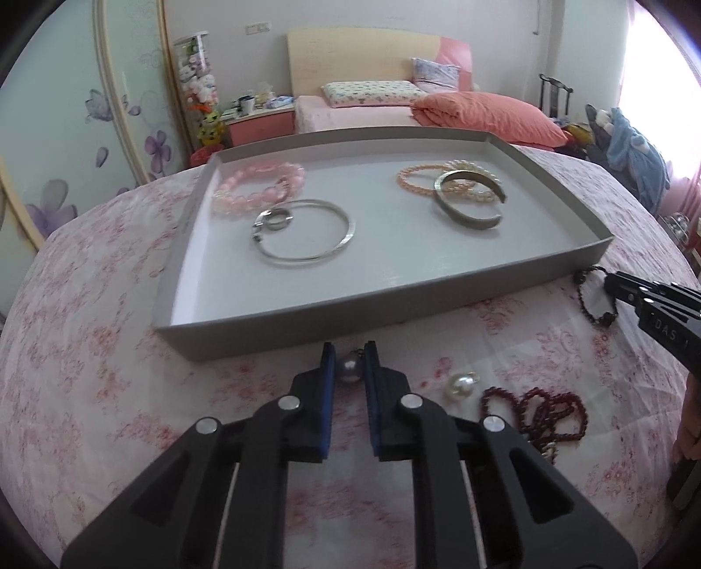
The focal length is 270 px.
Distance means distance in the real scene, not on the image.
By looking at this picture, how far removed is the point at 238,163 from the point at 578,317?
0.325 m

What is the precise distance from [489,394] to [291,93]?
2182 millimetres

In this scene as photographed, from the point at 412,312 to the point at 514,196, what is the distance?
0.635ft

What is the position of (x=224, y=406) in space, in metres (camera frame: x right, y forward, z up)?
(-0.060, 0.112, -0.059)

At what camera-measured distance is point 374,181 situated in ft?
0.752

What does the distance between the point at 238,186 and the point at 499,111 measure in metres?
1.211

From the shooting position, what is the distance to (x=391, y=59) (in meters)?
1.475

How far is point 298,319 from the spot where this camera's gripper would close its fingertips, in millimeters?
35

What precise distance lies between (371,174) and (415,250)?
105mm

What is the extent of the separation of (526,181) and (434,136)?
11.7 centimetres

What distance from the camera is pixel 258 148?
0.775 ft

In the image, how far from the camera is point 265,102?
1488 millimetres

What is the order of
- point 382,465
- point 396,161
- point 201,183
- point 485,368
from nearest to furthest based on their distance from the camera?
point 382,465, point 485,368, point 201,183, point 396,161

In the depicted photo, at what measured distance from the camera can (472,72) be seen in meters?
1.660

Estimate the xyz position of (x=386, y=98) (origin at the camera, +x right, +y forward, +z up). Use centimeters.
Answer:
(23.4, 138.1, 117.7)

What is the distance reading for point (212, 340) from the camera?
0.364 feet

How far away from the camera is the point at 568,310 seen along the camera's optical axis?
0.461 feet

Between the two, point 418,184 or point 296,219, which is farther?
point 418,184

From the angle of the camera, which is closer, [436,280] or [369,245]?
[436,280]

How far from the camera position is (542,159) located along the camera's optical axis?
1.042 ft

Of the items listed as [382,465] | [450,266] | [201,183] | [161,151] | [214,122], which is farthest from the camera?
[214,122]

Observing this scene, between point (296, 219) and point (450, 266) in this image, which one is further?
point (296, 219)

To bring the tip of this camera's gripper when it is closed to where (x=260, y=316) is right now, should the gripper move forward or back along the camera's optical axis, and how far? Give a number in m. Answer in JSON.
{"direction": "back", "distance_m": 0.027}

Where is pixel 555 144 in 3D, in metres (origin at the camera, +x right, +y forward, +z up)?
(1.046, 0.919, 0.716)

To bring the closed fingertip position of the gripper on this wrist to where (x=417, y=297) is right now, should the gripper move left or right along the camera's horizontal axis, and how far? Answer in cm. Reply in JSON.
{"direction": "right", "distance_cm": 3.1}

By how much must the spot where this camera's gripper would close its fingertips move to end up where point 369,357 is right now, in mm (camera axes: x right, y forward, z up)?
(8, -26, 6)

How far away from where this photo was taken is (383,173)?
0.785 ft
